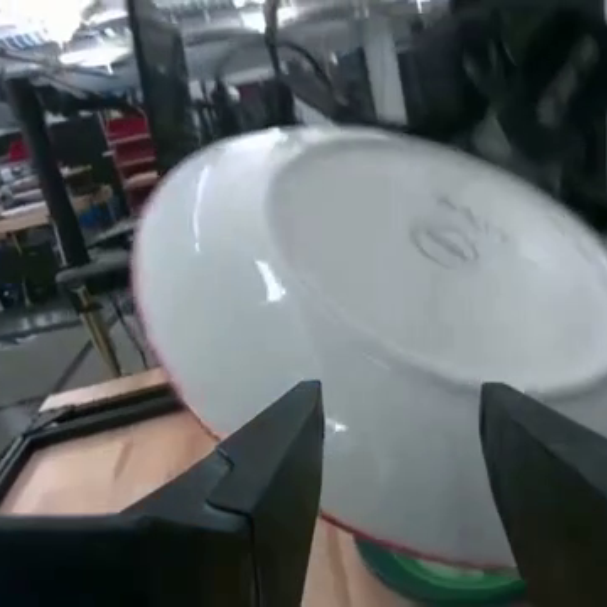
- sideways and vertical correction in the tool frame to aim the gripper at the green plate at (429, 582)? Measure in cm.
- Right: 4.7 cm, down: 28.6 cm
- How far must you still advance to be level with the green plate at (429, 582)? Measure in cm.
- 22.6 cm
